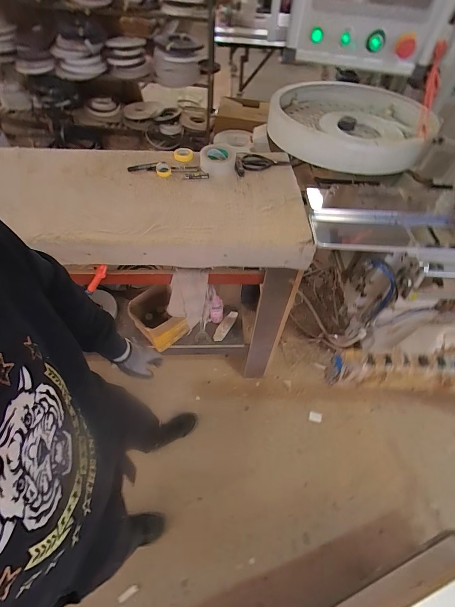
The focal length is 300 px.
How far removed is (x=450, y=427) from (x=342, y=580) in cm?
87.4

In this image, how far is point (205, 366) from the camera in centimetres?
161.4

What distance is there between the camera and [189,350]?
1345 millimetres

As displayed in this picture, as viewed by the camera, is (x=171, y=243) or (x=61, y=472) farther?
(x=171, y=243)

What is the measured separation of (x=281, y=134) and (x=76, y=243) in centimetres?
83.2

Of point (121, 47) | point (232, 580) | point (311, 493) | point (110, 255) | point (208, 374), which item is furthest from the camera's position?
point (121, 47)

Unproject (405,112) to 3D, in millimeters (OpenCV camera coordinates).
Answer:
(750, -806, 1247)

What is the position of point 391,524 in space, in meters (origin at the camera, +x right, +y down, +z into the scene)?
(0.685, 0.922, 1.236)

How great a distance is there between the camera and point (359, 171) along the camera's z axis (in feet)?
3.53

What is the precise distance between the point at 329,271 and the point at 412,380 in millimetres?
1283

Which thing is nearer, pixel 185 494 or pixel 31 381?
pixel 31 381

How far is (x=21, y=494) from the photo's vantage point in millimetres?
238

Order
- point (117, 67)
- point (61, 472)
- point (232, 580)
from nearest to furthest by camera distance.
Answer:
1. point (61, 472)
2. point (232, 580)
3. point (117, 67)

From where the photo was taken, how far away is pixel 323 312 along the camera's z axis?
1940mm

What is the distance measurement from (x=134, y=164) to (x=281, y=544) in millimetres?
1548

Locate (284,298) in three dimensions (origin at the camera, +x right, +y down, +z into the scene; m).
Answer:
(0.199, -0.019, 1.035)

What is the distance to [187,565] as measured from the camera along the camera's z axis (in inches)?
45.39

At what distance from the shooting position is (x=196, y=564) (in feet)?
3.80

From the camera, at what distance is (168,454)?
1.40m

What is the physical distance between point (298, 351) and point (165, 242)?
44.83 inches

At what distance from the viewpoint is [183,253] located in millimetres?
832

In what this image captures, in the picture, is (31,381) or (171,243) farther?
(171,243)

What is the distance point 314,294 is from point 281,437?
3.065 feet
